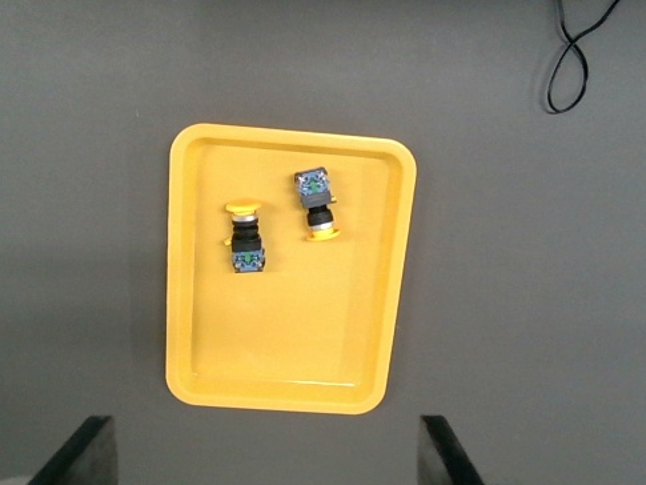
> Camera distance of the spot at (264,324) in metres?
0.629
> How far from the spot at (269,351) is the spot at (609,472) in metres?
0.500
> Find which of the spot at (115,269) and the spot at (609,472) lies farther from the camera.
spot at (609,472)
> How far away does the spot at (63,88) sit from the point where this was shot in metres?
0.548
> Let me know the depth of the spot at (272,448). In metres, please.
0.673
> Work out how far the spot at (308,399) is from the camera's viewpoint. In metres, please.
0.639
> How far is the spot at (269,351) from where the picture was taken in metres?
0.638
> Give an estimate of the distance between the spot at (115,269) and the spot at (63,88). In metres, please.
0.211
